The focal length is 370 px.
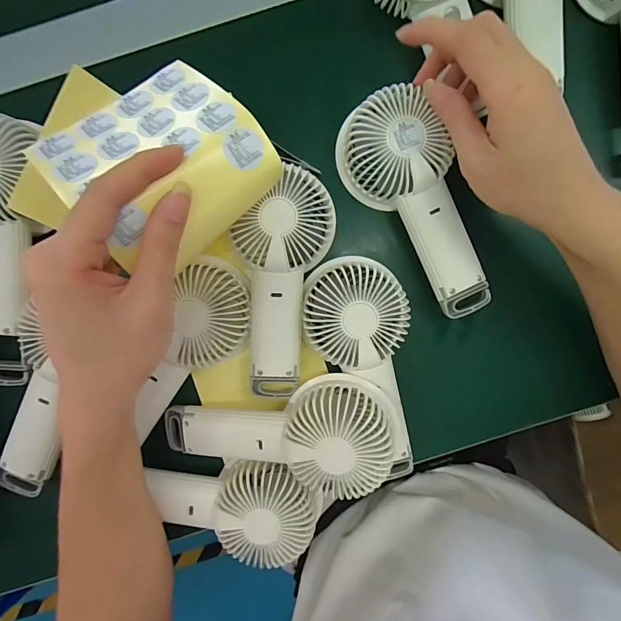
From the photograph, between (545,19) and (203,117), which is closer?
(203,117)

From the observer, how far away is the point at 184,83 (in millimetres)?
221

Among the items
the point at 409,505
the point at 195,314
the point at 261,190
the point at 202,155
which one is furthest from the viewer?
the point at 409,505

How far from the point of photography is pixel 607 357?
0.294m

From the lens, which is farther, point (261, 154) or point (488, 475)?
point (488, 475)

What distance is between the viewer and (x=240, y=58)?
30.1 cm

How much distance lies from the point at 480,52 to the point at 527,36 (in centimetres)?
10.9

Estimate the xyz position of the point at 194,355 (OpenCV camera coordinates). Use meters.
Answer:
(-0.087, 0.034, 0.273)

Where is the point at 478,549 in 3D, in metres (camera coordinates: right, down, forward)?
(0.120, 0.172, 0.270)

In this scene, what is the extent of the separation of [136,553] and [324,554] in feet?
0.562

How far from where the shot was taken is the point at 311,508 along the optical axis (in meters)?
0.287

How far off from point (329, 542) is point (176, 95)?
0.393m

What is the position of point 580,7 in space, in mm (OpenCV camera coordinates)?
(218, -246, 299)

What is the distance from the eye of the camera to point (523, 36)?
27.6 centimetres

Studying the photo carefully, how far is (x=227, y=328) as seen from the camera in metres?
0.277

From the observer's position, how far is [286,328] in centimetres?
28.3

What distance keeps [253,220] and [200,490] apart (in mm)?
216

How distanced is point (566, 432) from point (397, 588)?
0.408 meters

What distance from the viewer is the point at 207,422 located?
0.284 m

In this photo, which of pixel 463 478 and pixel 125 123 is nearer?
pixel 125 123

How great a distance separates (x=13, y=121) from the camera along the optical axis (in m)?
0.254

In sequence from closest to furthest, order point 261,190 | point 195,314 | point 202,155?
1. point 202,155
2. point 261,190
3. point 195,314

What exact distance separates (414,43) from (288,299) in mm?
189
